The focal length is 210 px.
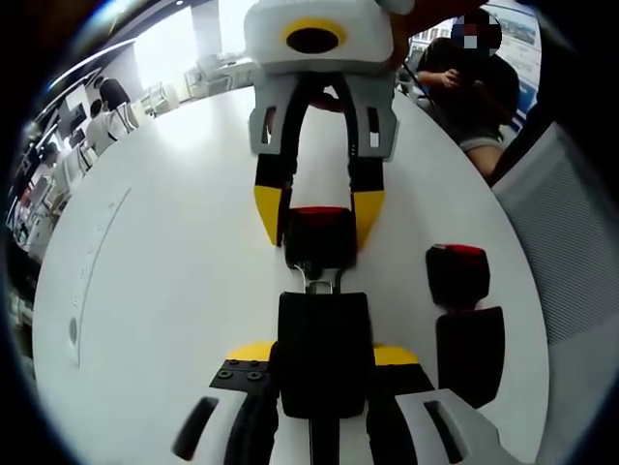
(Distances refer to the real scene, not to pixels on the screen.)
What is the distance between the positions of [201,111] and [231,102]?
80mm

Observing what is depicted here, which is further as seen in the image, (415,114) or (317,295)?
(415,114)

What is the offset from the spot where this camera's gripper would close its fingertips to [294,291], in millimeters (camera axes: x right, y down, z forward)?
(-21, -28, 24)

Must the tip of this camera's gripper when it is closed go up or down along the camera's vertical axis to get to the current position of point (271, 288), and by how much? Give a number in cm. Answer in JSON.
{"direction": "up", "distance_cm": 2.9}

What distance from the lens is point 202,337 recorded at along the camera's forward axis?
0.119 metres

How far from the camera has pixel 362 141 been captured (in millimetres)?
115

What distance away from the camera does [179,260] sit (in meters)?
0.151

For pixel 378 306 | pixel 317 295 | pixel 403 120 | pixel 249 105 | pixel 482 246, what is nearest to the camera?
pixel 317 295

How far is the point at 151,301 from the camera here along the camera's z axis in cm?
12.9

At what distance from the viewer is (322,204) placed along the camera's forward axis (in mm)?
181

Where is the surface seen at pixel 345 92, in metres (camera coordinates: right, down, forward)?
(0.017, -0.100, 0.105)

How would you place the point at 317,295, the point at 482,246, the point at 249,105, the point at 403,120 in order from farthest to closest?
the point at 249,105
the point at 403,120
the point at 482,246
the point at 317,295

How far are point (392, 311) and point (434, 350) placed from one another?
0.045 m

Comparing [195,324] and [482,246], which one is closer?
[195,324]

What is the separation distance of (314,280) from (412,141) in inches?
10.09

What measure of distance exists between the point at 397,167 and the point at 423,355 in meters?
0.197

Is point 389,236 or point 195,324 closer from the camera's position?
point 195,324

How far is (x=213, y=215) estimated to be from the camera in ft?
0.577

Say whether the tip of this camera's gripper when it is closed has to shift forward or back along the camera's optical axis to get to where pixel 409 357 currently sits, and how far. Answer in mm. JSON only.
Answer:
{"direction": "back", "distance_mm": 37}

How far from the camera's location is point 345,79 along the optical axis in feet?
0.315

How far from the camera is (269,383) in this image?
2.58 inches

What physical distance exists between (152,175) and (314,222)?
28.3 centimetres

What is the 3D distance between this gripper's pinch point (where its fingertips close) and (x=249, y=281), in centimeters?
7.0

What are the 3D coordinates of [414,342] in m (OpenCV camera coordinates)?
(0.065, 0.066, 0.119)

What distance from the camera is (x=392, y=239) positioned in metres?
0.162

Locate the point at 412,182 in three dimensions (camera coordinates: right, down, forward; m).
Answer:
(0.103, -0.071, 0.202)

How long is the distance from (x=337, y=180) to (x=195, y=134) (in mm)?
293
